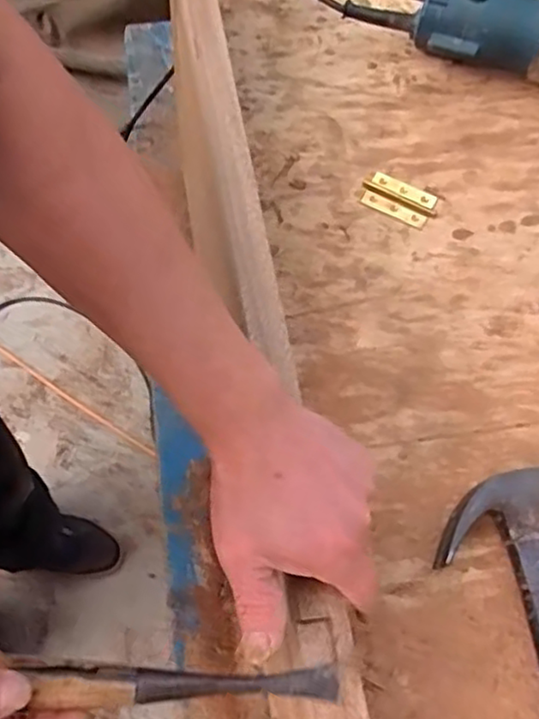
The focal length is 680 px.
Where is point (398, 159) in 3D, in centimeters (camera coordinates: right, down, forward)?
(11.6, -18.2, 64.3)

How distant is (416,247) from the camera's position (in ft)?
1.986

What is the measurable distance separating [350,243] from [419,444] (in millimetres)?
186

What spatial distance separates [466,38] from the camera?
64.2cm

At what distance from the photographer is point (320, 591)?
380 millimetres

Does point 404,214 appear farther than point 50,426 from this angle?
No

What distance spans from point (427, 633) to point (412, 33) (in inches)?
21.21

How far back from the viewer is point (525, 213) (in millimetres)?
621

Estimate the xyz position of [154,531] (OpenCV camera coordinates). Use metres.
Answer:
(-0.211, 0.316, 1.216)

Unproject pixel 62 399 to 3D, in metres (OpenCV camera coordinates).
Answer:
(-0.401, 0.078, 1.283)

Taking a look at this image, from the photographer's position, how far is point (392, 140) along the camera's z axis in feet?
2.136

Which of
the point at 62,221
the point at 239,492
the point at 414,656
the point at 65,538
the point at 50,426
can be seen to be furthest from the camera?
the point at 50,426

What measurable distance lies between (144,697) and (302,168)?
0.471 m

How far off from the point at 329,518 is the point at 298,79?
475 millimetres

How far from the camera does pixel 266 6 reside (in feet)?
2.321

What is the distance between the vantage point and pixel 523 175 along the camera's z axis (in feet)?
2.100

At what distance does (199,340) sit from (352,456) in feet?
0.377

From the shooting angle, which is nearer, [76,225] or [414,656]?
[76,225]

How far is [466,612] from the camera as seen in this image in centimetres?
48.8

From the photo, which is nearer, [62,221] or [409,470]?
[62,221]

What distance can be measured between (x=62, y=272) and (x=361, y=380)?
0.285 meters

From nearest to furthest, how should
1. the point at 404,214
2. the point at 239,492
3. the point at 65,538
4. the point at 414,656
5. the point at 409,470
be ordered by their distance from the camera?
1. the point at 239,492
2. the point at 414,656
3. the point at 409,470
4. the point at 404,214
5. the point at 65,538

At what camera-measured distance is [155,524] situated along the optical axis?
121.9cm
